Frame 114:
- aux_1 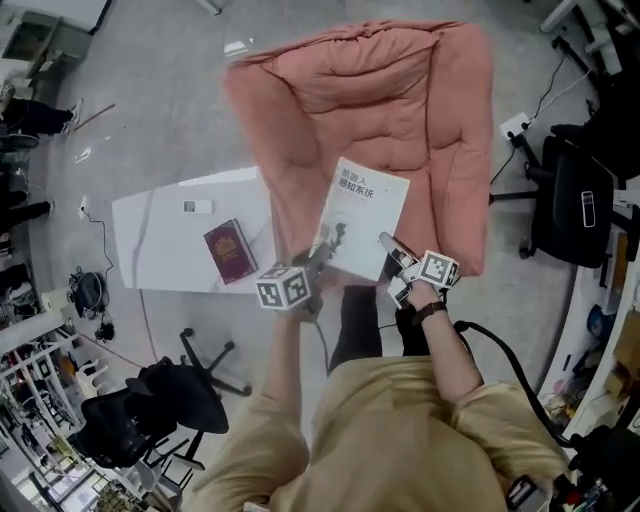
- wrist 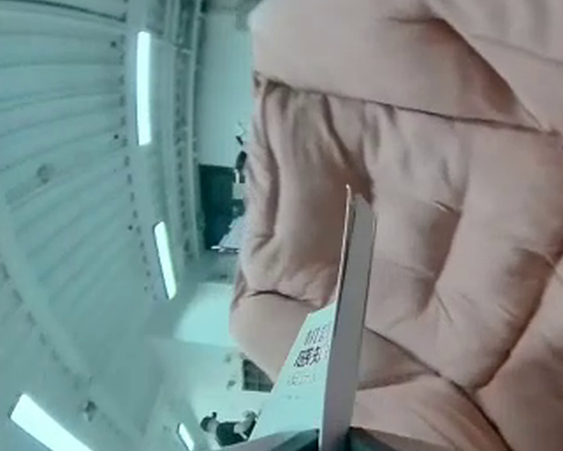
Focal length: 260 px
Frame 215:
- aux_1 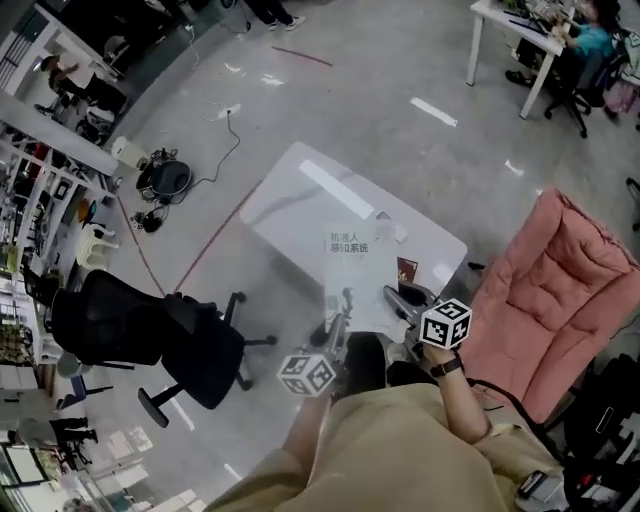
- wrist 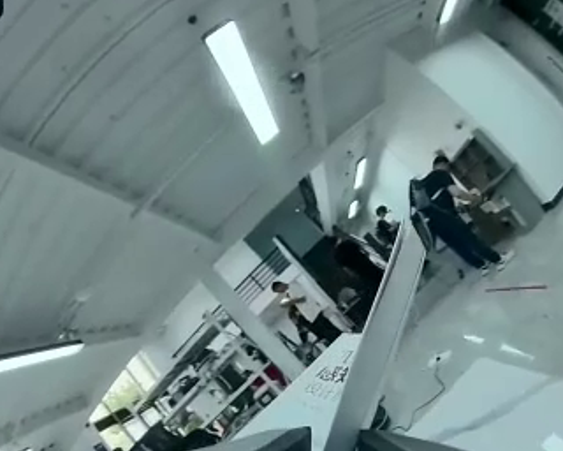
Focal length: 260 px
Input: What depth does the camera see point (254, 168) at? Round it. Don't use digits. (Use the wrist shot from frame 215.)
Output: twelve feet
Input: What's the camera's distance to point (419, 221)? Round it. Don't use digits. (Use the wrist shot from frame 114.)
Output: one foot
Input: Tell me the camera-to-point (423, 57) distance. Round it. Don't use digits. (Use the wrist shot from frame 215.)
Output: ten feet
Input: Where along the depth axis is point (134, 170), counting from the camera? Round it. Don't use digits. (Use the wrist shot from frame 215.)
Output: seven feet
